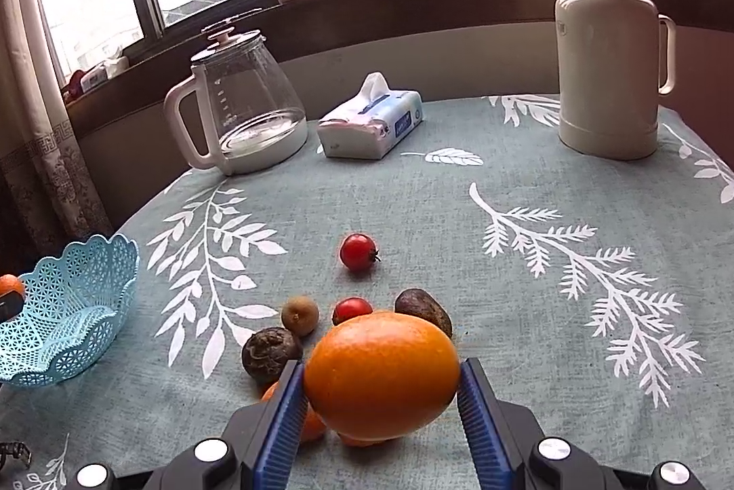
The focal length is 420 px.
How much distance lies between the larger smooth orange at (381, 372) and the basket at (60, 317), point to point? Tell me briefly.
Just about 17.6 inches.
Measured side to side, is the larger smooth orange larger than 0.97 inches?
yes
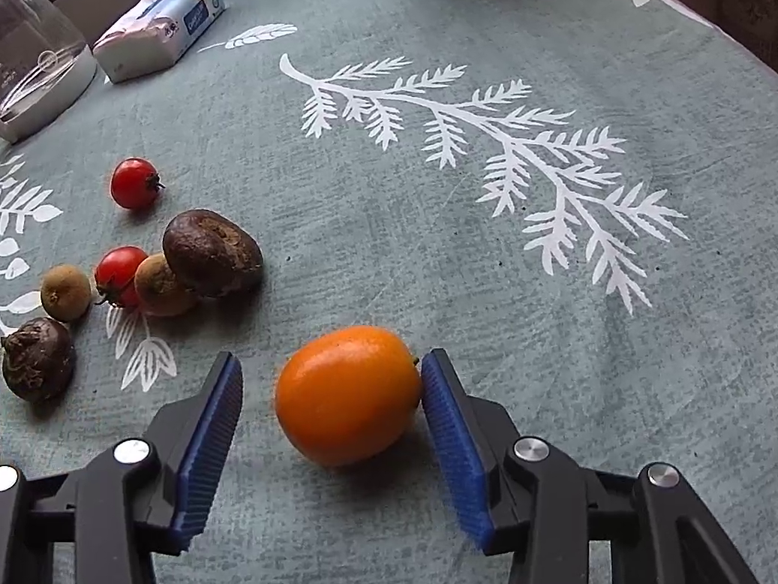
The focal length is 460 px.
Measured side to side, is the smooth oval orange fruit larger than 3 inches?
no
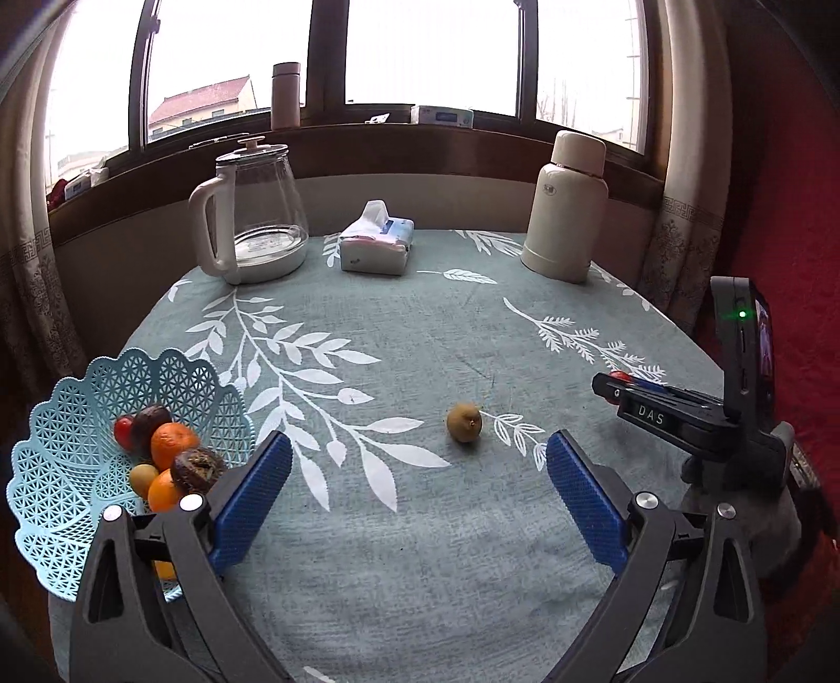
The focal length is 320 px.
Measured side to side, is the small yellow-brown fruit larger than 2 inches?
no
